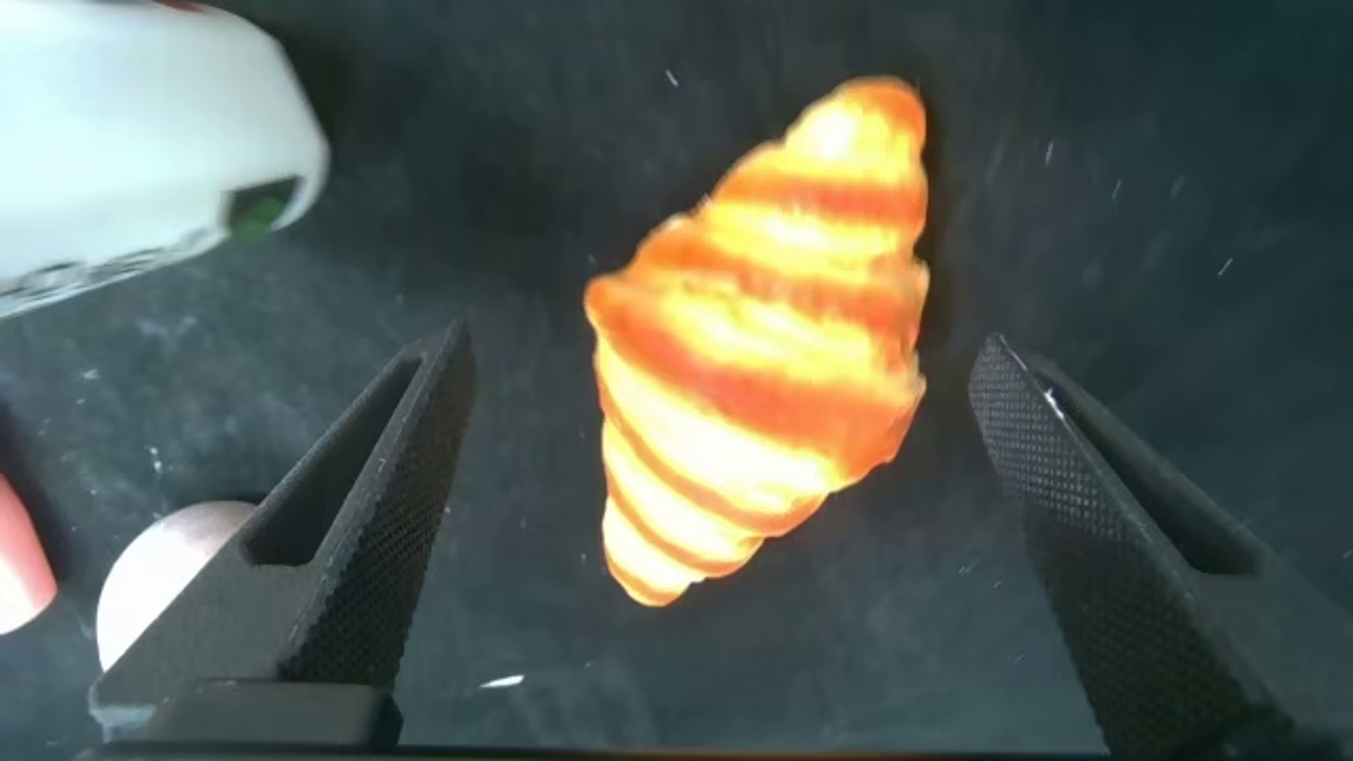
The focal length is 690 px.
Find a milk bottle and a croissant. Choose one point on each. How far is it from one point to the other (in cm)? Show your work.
Milk bottle: pixel (125, 157), depth ~ 12.8 cm
Croissant: pixel (770, 328), depth ~ 14.4 cm
Difference in the image plane ~ 12.7 cm
Depth difference = 14.4 - 12.8 = 1.6 cm
Total distance = sqrt(difference in the image plane**2 + depth difference**2) = sqrt(12.7**2 + 1.6**2) = 12.8 cm
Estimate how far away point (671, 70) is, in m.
0.162
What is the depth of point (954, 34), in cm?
14.9
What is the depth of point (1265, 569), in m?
0.077
